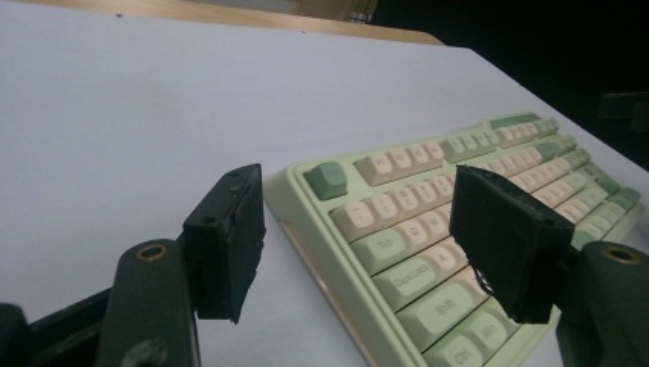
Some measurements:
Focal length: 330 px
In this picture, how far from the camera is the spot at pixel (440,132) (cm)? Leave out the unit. 34.6
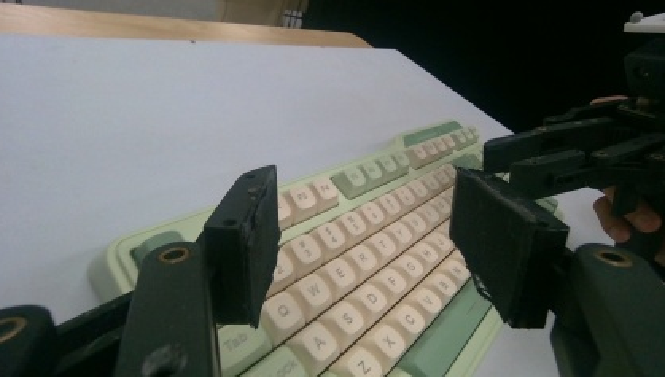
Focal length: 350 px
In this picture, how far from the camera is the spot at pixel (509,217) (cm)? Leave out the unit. 7.6
